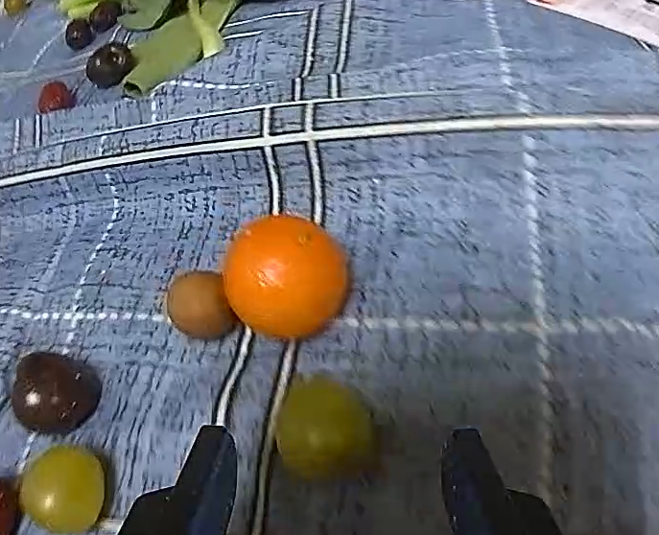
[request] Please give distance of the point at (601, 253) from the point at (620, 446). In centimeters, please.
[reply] 6.2 cm
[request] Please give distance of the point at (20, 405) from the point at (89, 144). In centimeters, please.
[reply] 11.0 cm
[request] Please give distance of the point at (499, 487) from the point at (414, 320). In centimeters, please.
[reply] 8.1 cm
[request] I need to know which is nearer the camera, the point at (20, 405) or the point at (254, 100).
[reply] the point at (20, 405)
